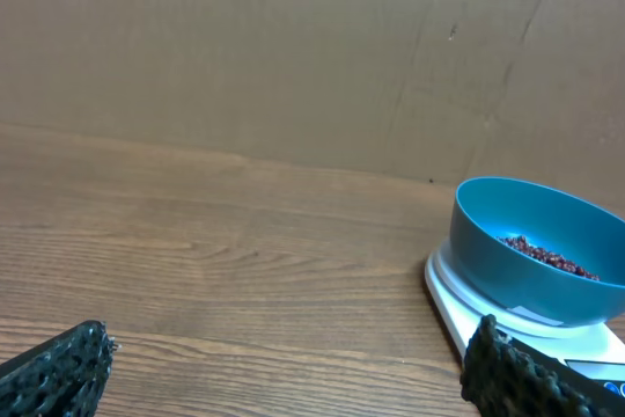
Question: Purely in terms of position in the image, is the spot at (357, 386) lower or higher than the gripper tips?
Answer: lower

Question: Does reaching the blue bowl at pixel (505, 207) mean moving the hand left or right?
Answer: right

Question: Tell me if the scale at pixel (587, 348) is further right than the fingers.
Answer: yes

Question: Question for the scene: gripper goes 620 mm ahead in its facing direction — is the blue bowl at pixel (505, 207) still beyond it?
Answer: no

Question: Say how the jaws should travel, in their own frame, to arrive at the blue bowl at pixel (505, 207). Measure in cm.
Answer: right by 22.9 cm, down by 10.5 cm, forward by 29.4 cm

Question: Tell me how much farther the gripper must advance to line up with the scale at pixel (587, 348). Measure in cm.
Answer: 15.9 cm

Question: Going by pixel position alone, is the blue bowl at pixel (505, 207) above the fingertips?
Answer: yes

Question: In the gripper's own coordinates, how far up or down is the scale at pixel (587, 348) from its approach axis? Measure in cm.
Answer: down by 16.9 cm

